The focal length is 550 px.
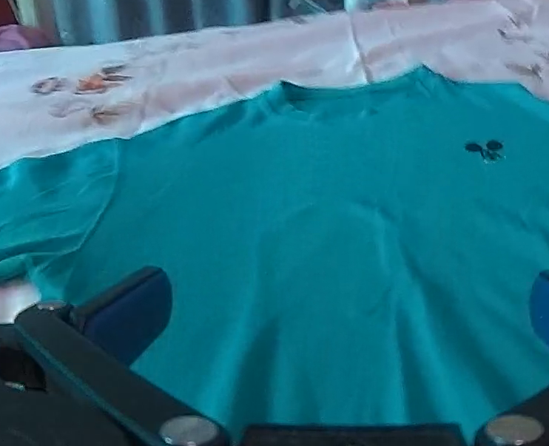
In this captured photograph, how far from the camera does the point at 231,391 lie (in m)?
0.29

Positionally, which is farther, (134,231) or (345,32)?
(345,32)

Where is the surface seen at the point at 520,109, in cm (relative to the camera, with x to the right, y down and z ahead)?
(24.2, -10.9, 49.8)

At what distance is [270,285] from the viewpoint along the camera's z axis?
353mm

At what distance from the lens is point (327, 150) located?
473 millimetres

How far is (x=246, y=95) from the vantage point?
1.886 ft

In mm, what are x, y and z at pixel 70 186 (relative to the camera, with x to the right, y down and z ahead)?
(-179, -27, 458)

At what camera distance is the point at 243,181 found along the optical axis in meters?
0.45

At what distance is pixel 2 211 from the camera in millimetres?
431

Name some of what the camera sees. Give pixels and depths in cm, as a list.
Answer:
- teal sweatshirt (368, 234): 38.3 cm

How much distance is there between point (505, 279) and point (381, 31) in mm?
451

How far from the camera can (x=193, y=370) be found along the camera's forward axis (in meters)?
0.30

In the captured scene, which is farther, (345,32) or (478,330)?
(345,32)

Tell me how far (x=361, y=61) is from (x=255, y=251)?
33.7cm

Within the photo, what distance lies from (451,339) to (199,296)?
0.514 ft

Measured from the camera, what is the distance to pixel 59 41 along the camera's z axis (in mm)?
1708

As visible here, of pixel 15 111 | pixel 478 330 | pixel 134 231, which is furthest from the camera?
pixel 15 111

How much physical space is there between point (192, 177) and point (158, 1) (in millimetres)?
1404
